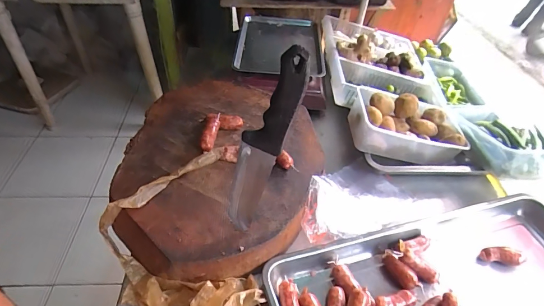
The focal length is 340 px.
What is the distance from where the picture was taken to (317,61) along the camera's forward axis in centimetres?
109.9

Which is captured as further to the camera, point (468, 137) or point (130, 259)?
point (468, 137)

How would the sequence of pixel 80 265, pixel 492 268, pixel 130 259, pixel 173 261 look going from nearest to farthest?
pixel 173 261
pixel 130 259
pixel 492 268
pixel 80 265

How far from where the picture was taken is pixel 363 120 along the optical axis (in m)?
0.719

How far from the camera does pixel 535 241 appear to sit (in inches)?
25.79

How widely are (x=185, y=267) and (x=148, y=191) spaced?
14.0 cm

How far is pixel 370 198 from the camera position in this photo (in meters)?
0.746

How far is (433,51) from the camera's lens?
1.041 m

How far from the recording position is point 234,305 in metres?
0.519

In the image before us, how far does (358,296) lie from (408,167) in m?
0.325

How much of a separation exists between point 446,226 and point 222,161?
17.46 inches

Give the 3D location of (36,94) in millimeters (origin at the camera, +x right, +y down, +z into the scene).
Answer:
(-1134, -279, 1641)

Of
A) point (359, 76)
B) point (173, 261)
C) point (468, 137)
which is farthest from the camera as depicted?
point (359, 76)

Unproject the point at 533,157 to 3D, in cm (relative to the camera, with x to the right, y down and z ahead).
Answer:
(51.1, 0.8, 66.7)

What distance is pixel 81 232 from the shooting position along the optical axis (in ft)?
4.454

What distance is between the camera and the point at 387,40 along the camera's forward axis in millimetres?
1078

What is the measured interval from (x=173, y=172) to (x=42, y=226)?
111.8 cm

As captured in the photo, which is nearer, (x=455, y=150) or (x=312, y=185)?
(x=312, y=185)

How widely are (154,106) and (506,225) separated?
77.5 cm

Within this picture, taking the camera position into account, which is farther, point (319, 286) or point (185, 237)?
point (319, 286)

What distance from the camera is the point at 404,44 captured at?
1.096 meters

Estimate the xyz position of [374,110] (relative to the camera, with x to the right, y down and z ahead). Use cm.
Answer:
(21.9, -9.2, 73.1)

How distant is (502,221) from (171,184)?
0.649 m
